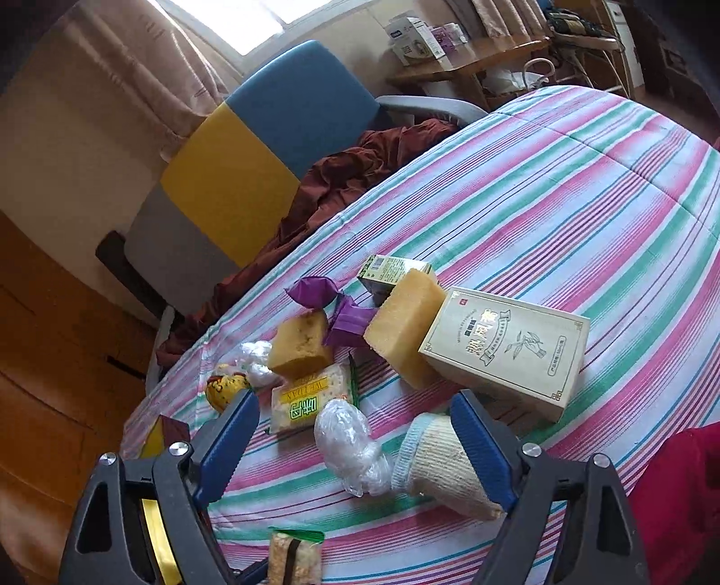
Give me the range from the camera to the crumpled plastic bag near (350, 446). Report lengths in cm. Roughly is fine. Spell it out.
Seventeen centimetres
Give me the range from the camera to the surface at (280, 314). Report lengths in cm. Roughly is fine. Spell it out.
Thirty-seven centimetres
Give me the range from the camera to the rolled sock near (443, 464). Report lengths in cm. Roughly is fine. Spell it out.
Thirteen centimetres
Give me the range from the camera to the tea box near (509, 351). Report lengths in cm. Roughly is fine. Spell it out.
Thirteen centimetres
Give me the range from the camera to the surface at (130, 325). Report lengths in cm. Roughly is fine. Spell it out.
One hundred twenty-two centimetres
